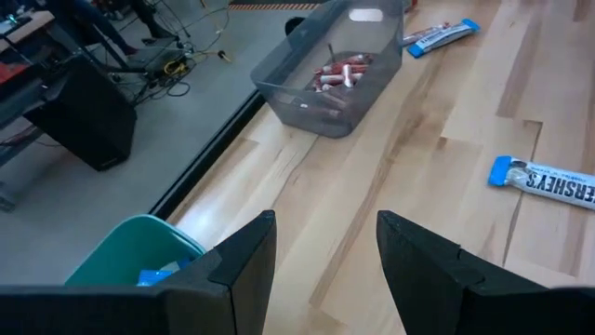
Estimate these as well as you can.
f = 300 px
[request] Which one is closer up, the spot at (393, 169) or the spot at (393, 223)?
[reply] the spot at (393, 223)
[request] In this picture, how far from the camera is the spot at (446, 177) in inches?
[reply] about 11.8 inches
[request] What distance is the spot at (409, 21) from the camera at in inches?
[reply] about 19.6 inches
[request] Of the spot at (481, 138) and the spot at (22, 80), which one is farther from the camera?
[reply] the spot at (22, 80)
